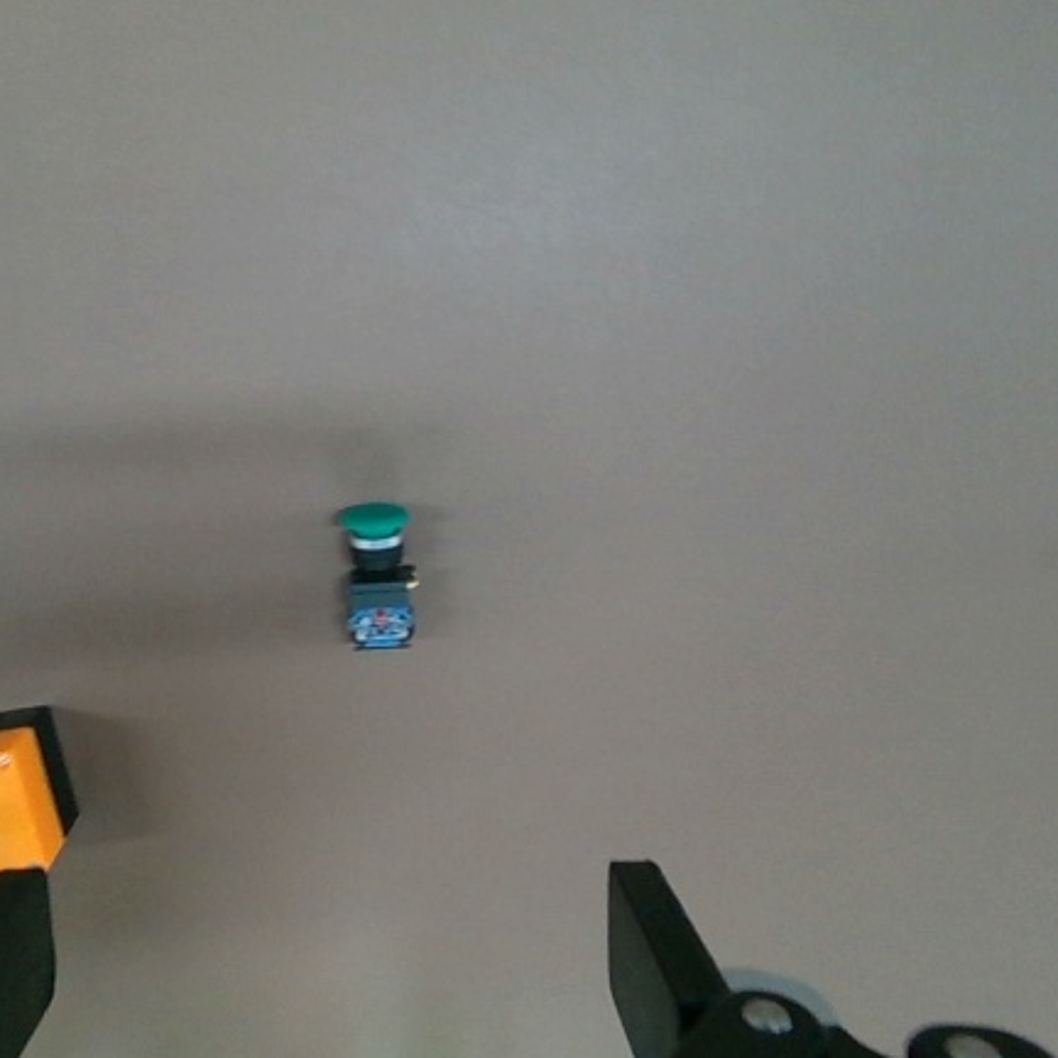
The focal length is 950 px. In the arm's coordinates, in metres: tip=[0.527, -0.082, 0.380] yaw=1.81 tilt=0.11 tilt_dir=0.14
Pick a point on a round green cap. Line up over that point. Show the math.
Round green cap: pixel (368, 520)
Spot straight below the gripper: (374, 484)
Error right in the image: about -0.003 m
Error up in the image: about -0.018 m
Image right, in the arm's axes = (cos(yaw), sin(yaw)) = (cos(1.81), sin(1.81)) = (-0.237, 0.972)
Image up, in the arm's axes = (-sin(yaw), cos(yaw)) = (-0.972, -0.237)
Move = error right * image right + error up * image up = -0.003 * (-0.237, 0.972) + (-0.018) * (-0.972, -0.237) = (0.018, 0.001) m
New position = tip + move = (0.527, -0.082) + (0.018, 0.001) = (0.545, -0.081) m
Length of the move = sqrt(0.018^2 + 0.001^2) = 0.018 m
Lined up before moving (within 0.02 m)? 0.018 < 0.02, so yes
